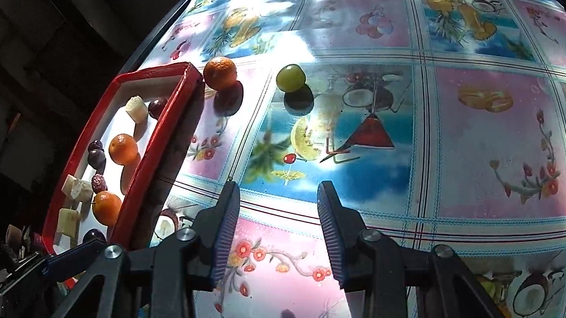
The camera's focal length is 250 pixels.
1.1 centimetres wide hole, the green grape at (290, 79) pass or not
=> No
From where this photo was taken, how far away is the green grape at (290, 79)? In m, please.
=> 0.209 metres from the camera.
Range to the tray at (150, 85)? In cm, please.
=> Roughly 32.5 centimetres from the viewpoint.
